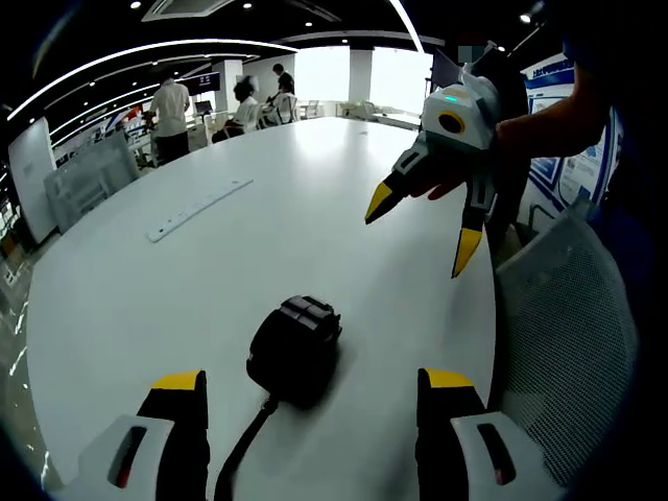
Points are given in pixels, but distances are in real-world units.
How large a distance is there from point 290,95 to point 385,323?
386.6 centimetres

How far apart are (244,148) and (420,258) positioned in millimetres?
785

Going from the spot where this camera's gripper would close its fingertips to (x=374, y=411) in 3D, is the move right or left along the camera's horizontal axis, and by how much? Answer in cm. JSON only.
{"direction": "right", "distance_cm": 4.4}

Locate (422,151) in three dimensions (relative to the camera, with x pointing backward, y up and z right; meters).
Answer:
(-0.211, 0.127, 0.113)

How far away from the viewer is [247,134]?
102.6cm

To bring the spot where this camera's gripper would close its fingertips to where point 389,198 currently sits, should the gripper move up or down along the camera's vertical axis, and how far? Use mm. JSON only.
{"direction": "up", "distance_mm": 130}

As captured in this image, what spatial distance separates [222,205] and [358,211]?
0.919 ft

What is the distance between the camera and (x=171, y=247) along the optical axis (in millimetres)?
321

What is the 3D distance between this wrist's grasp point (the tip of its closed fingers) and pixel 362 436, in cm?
10.5

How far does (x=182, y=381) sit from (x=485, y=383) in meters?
0.281

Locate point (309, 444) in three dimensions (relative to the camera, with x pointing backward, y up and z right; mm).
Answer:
(-145, -155, -11)

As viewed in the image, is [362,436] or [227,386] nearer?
[362,436]

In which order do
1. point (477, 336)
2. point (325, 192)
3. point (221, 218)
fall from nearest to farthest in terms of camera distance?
point (477, 336) < point (221, 218) < point (325, 192)

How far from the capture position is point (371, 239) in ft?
1.148

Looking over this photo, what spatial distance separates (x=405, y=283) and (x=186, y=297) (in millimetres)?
293

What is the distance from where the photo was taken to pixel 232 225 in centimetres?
36.8

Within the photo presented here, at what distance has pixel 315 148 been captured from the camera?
74.5 cm

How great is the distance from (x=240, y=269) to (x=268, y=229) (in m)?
0.099

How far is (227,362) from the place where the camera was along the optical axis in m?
0.197

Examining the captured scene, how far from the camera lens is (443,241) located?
1.180ft

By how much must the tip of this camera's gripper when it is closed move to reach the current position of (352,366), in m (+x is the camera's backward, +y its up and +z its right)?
(-0.087, -0.043, 0.026)

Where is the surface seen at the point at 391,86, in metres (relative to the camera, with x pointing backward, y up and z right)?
(-3.668, 4.028, 1.572)

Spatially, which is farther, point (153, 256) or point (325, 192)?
point (325, 192)

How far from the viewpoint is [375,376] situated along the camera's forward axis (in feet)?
0.638

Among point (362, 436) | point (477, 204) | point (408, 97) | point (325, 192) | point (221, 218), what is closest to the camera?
point (362, 436)

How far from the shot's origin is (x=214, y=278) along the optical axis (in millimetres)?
279

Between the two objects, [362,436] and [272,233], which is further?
[272,233]
